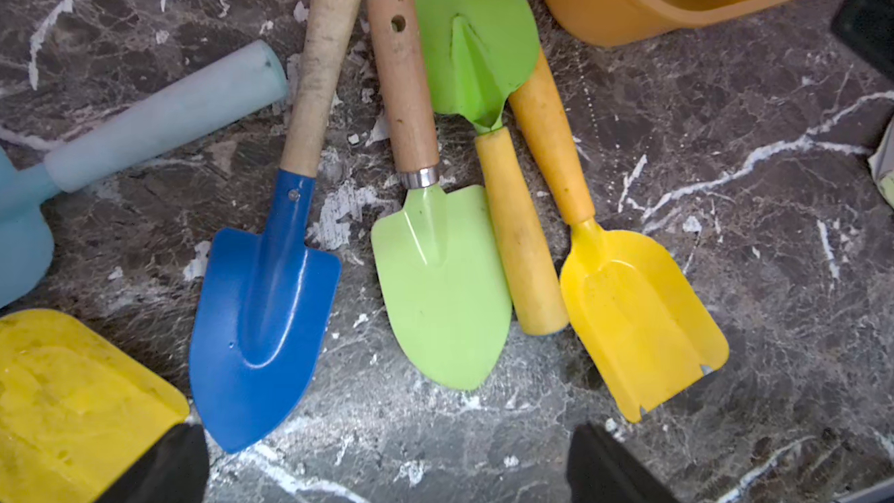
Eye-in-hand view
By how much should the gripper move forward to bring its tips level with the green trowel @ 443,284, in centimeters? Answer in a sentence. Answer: To be level with the green trowel @ 443,284, the gripper must still advance 12.4 centimeters.
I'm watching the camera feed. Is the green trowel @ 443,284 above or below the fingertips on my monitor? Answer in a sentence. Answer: In the frame, the green trowel @ 443,284 is above the fingertips.
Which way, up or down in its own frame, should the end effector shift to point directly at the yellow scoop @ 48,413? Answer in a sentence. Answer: In the gripper frame, the vertical direction toward the yellow scoop @ 48,413 is down.
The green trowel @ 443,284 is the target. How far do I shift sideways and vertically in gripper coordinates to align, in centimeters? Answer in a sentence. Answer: The alignment correction needed for the green trowel @ 443,284 in the gripper's own frame is 3.0 centimeters right and 5.6 centimeters down.
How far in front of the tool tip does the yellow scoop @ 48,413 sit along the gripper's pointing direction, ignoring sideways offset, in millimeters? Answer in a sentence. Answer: Along where the gripper points, the separation between its tips and the yellow scoop @ 48,413 is 70 millimeters.
